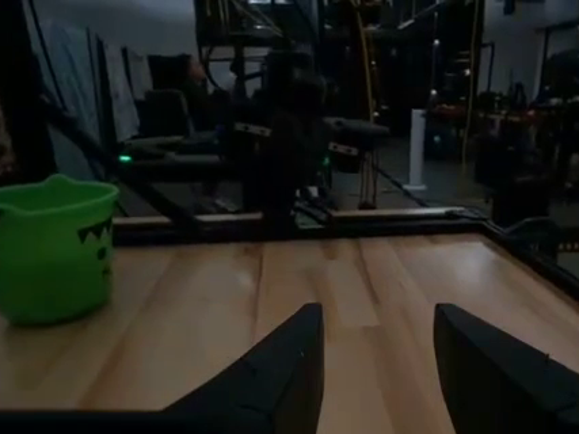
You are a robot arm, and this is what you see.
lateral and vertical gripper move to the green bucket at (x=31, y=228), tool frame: 30.5 centimetres to the left, 7.4 centimetres down.
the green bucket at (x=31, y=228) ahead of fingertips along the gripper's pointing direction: 29.8 centimetres.
